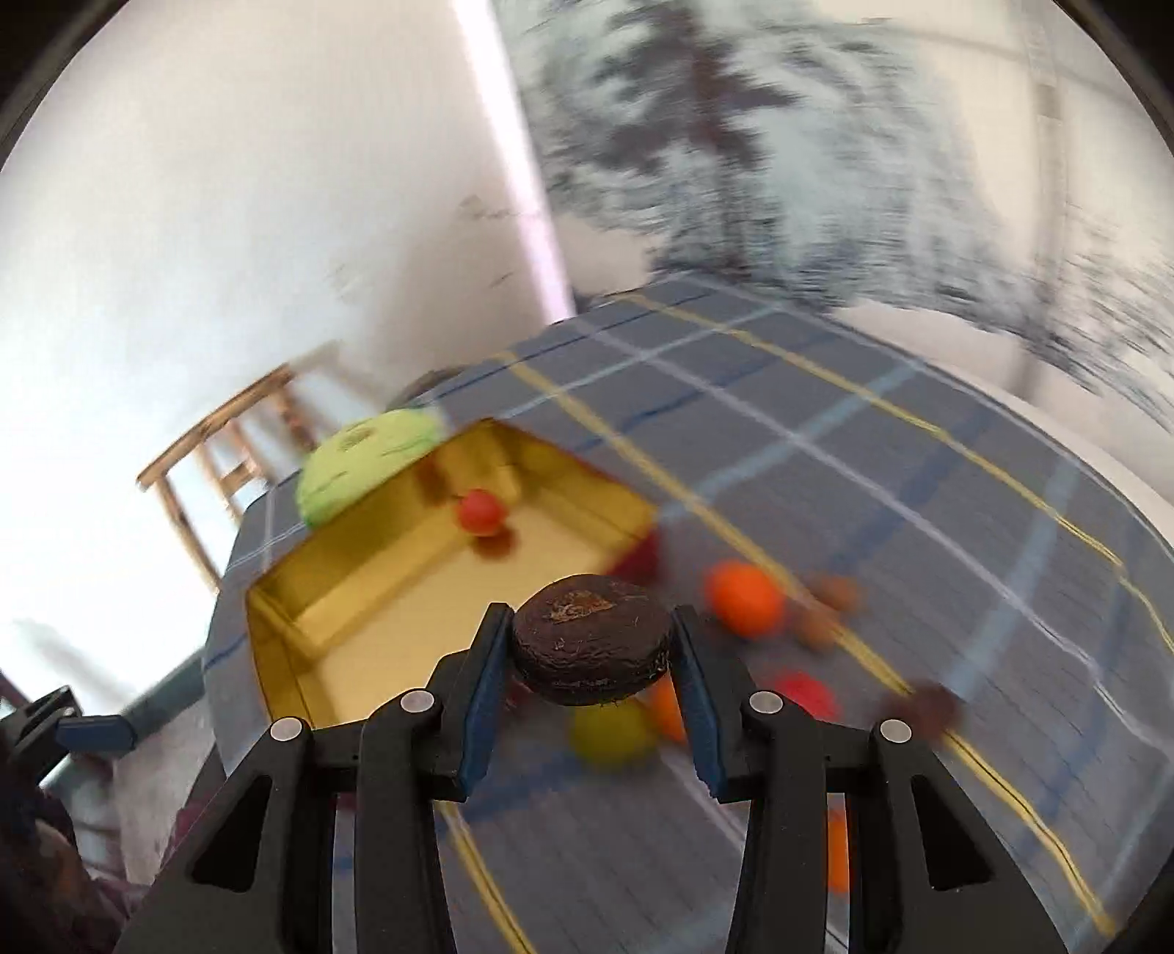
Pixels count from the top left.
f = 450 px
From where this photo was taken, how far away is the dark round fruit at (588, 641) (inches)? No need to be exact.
The camera is 4 inches from the dark round fruit at (588, 641).
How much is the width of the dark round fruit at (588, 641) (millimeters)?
Approximately 36 millimeters.
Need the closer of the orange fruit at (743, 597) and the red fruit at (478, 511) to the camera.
I'd say the orange fruit.
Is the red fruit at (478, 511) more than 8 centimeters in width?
Nope
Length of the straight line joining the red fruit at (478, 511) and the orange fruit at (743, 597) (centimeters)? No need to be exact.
I'd say 18 centimeters.
